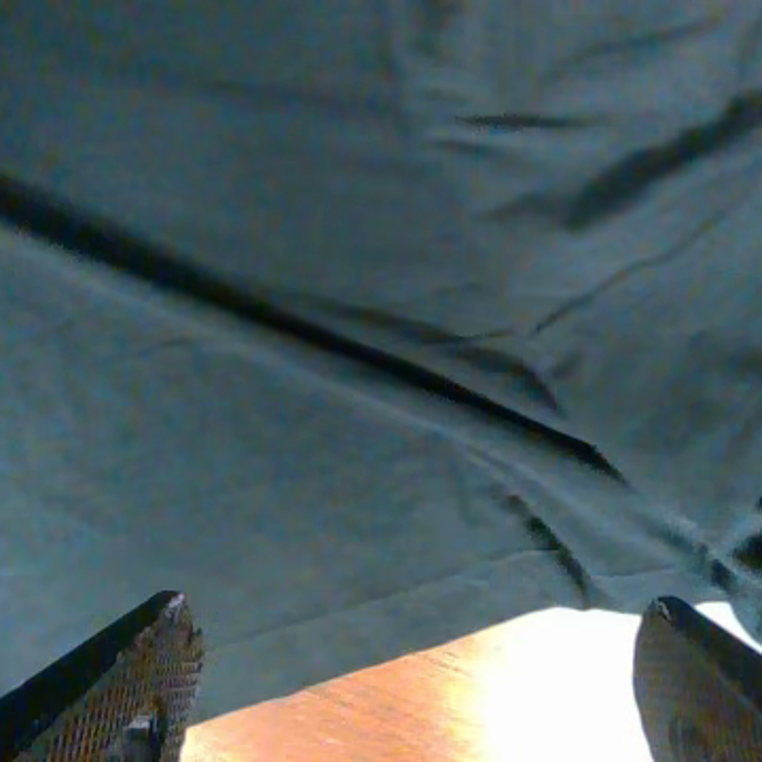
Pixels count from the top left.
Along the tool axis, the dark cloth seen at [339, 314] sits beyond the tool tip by 21.5 centimetres.
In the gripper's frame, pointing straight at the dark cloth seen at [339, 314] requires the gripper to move down.
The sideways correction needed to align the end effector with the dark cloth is 3.5 centimetres to the left.
